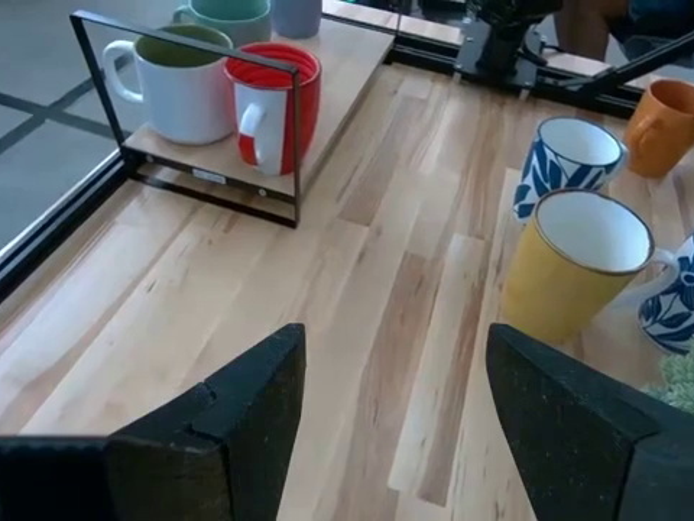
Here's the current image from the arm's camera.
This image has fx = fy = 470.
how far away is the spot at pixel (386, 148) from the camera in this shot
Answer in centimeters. 60.7
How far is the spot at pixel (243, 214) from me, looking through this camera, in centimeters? 50.9
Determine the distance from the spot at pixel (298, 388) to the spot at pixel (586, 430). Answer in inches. 2.2
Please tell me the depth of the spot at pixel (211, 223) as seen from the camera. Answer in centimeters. 49.7
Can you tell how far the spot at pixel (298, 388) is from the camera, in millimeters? 98
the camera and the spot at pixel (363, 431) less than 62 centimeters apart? yes
